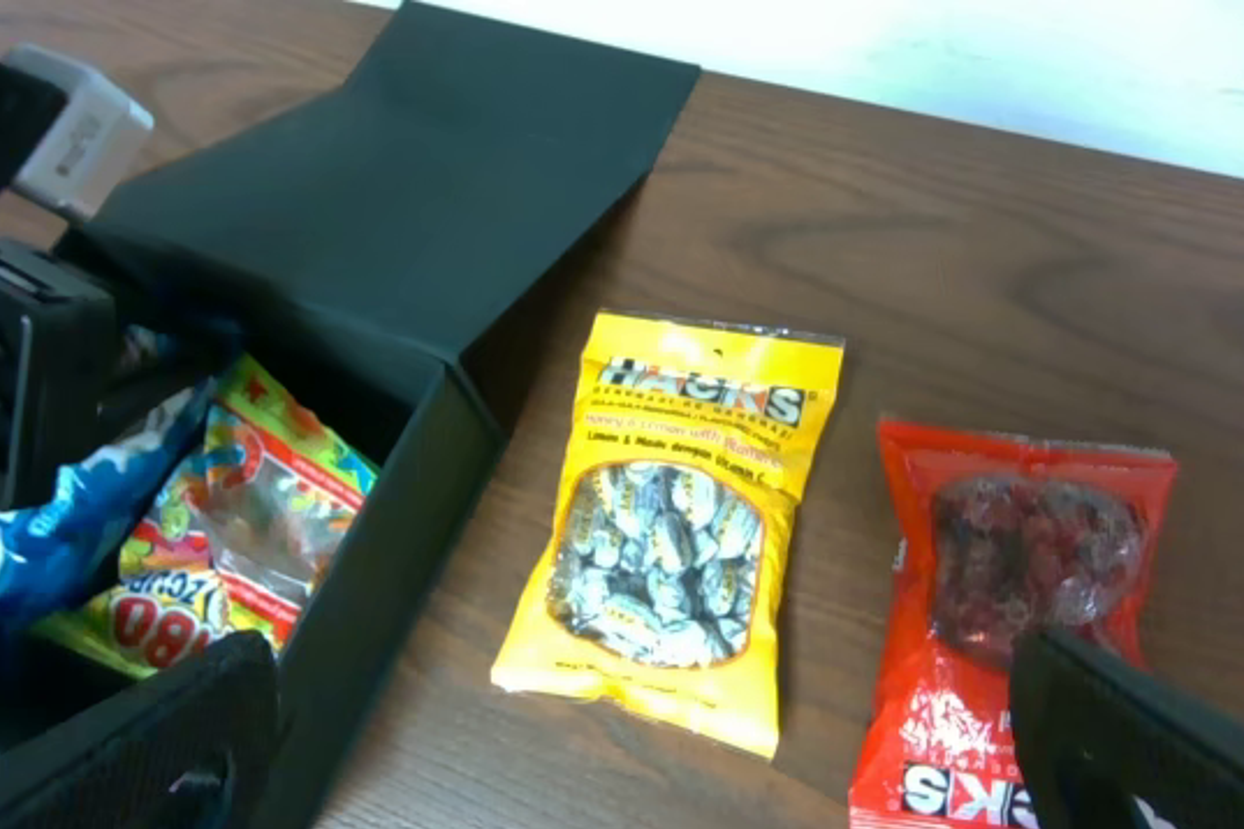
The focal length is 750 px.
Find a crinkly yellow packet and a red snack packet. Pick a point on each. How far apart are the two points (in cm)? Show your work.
Crinkly yellow packet: pixel (642, 628), depth ≈ 28.5 cm
Red snack packet: pixel (1027, 512), depth ≈ 27.8 cm
Offset across the image ≈ 15.0 cm
Depth offset = 28.5 − 27.8 = 0.7 cm
Straight-line distance = √(offset across the image² + depth offset²) = √(15.0² + 0.7²) = 15.0 cm
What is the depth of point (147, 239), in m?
0.31
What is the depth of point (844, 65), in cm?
42.4
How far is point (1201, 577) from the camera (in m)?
0.30
